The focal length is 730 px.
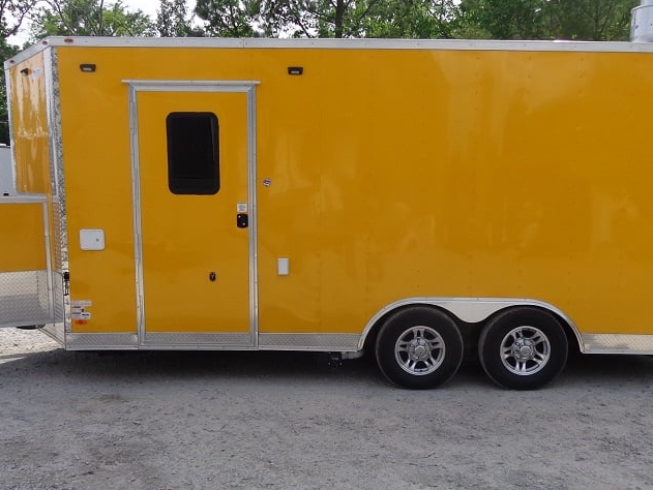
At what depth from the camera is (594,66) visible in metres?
6.11

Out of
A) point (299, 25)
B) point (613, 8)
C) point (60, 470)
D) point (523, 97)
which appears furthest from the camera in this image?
point (299, 25)

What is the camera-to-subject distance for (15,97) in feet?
24.2

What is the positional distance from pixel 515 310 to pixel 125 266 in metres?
3.40

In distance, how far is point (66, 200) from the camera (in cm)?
636

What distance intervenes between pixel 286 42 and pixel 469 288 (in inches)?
102

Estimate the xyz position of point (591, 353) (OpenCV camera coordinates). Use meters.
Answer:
(2.30, 0.94, 6.25)

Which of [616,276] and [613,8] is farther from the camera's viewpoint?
[613,8]

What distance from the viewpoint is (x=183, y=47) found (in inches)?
248

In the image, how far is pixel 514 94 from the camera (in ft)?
20.2

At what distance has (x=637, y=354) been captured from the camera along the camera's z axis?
6.21 meters

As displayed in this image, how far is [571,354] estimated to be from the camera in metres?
7.13

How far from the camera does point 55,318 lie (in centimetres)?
653

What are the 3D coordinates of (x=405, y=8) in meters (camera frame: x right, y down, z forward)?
(2.40, -7.12, 22.77)

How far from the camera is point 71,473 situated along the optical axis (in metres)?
4.57

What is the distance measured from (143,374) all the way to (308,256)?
2039 millimetres

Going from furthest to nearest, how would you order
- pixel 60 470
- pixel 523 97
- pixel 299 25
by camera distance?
pixel 299 25 → pixel 523 97 → pixel 60 470

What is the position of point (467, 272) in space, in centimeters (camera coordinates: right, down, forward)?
(121, 24, 627)

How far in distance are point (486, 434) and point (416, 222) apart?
6.25ft

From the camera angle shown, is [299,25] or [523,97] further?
[299,25]

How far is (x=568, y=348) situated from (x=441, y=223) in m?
1.70

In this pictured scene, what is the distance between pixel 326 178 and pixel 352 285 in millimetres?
946

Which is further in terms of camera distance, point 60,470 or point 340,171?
point 340,171
